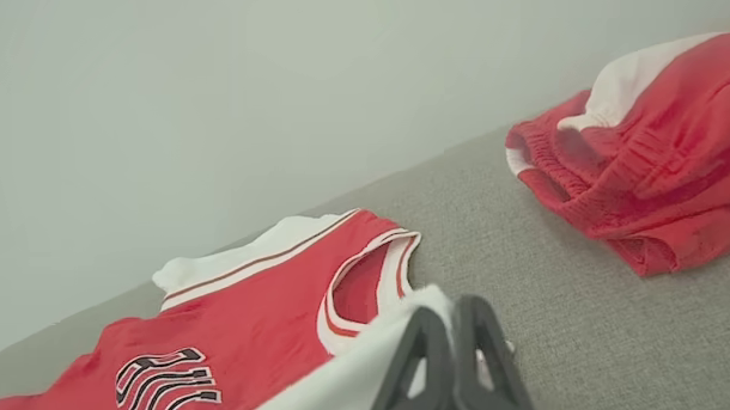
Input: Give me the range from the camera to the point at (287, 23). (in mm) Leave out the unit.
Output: 680
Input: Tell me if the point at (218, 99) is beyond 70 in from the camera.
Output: no
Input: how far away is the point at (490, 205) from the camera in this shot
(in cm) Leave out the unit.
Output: 37
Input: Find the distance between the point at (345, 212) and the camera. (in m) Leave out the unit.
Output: 0.49
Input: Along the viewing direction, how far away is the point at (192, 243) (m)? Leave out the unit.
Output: 0.82
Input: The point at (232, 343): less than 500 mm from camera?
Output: yes
